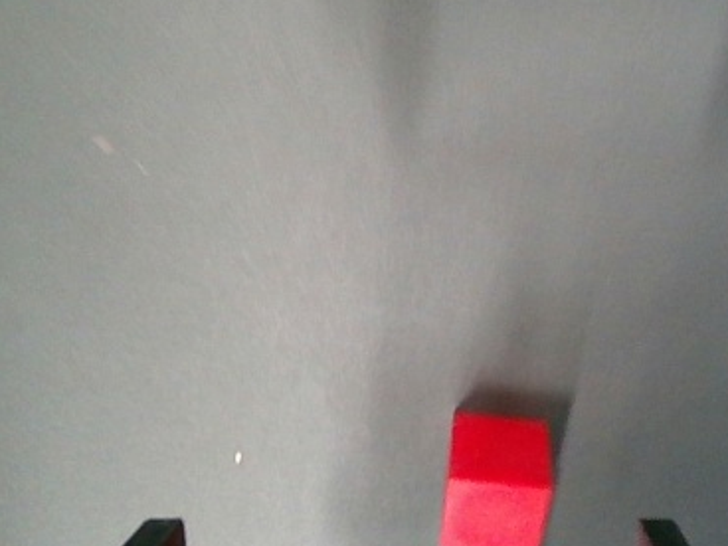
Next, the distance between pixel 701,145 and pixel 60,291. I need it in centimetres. 20.9 centimetres
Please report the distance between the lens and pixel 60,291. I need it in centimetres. 26.4 centimetres
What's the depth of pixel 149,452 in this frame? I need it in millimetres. 296 millimetres
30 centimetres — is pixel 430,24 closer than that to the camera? yep
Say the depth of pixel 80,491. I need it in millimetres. 310 millimetres
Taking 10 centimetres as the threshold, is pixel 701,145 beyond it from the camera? yep
